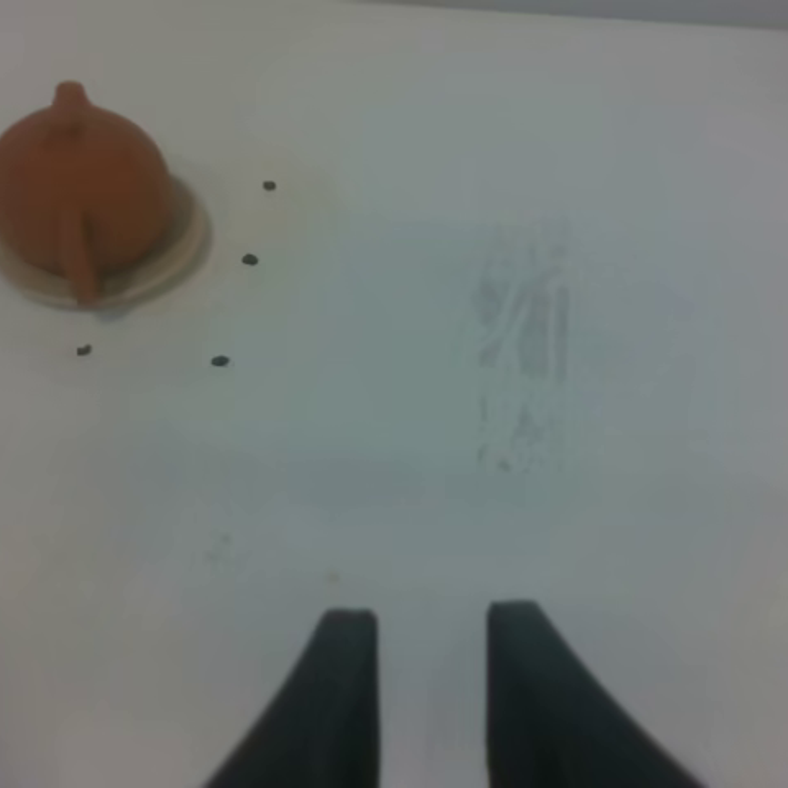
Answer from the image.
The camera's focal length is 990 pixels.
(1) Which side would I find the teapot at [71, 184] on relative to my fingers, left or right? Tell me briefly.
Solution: Compared with the jaws, the teapot at [71, 184] is off to the left.
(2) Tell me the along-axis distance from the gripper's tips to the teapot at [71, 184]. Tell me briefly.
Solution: Looking down the gripper's axis, the fingertips are behind the teapot at [71, 184] by 36.1 cm.
